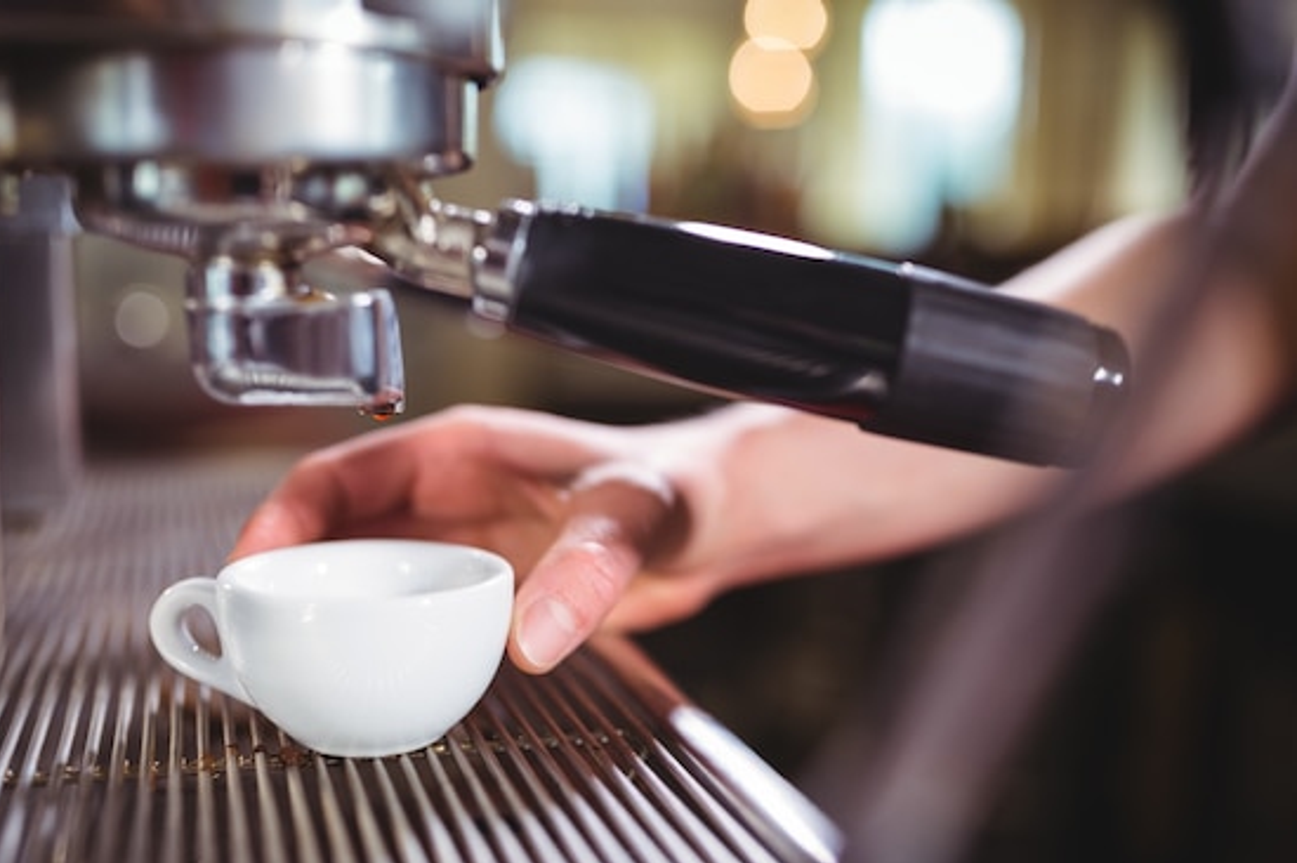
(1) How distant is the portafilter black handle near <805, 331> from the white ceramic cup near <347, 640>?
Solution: About 11.5 cm.
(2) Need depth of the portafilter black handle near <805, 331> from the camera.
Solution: The camera is 48.9 cm from the portafilter black handle near <805, 331>.
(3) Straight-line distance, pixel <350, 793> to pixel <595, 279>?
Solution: Straight line: 11.7 cm.
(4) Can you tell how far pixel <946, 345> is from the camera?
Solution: It's roughly 49.1 cm from the lens.
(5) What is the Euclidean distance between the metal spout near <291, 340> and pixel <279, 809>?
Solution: Close to 9.5 cm.
